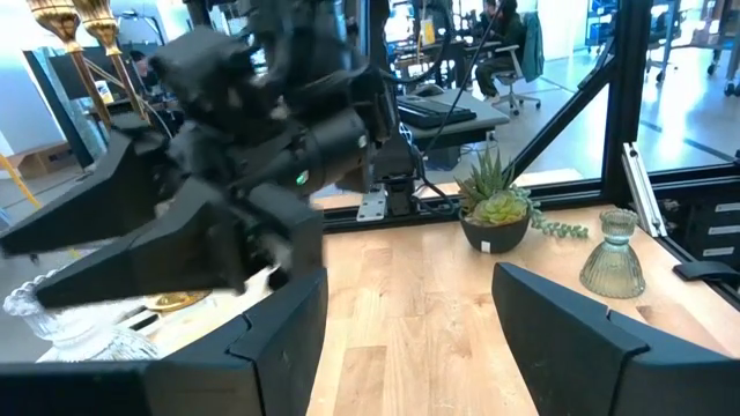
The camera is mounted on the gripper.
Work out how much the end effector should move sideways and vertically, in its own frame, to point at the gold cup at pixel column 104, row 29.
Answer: 228 mm left / 92 mm up
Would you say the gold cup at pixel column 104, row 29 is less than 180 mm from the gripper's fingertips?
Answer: No
